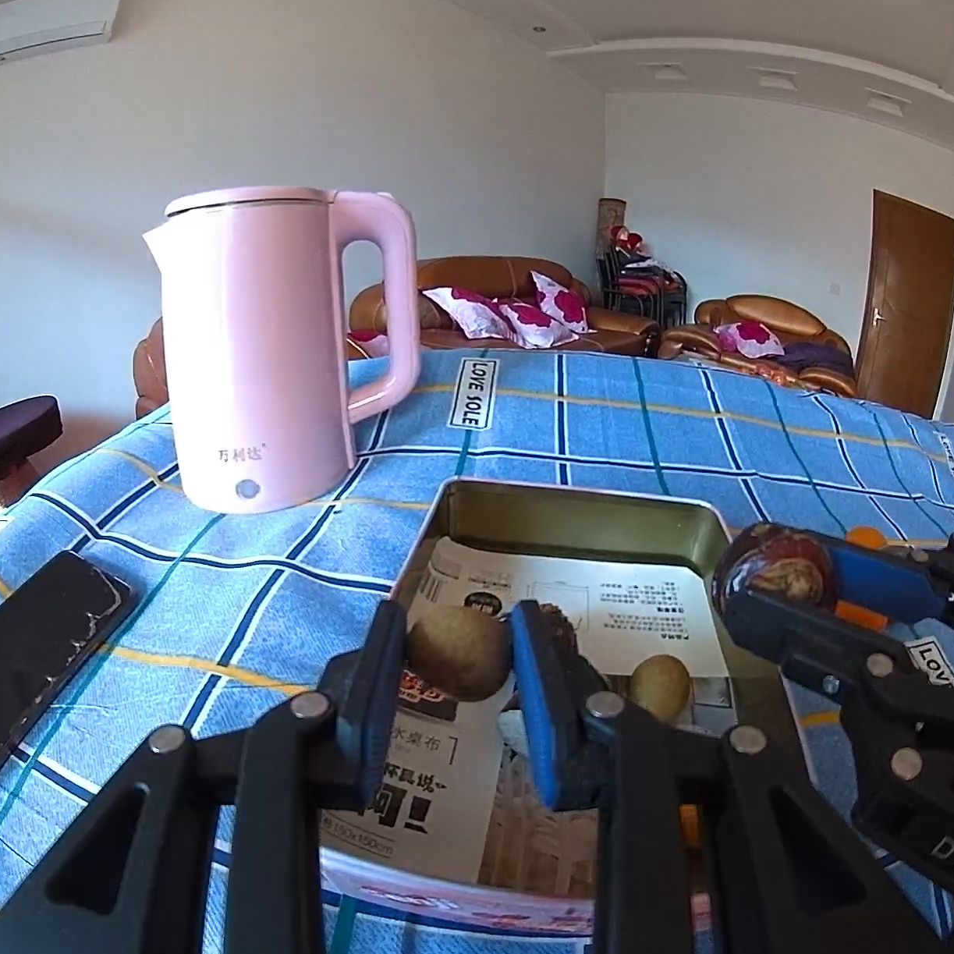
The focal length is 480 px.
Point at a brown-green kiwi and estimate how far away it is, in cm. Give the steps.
Pixel: (455, 649)
Endpoints: (442, 692), (477, 609)
Size in the image = sqrt((477 - 442)^2 + (692 - 609)^2) = 90 px
Physical size: about 2.2 cm
Depth = focal length * physical size / size in the image = 480 * 2.2 / 90 = 11.7 cm
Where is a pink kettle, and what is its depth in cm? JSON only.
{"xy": [265, 413], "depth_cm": 28.5}
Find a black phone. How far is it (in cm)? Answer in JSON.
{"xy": [70, 600], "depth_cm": 19.5}
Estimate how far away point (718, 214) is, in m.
3.179
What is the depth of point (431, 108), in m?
2.229
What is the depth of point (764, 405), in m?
0.406
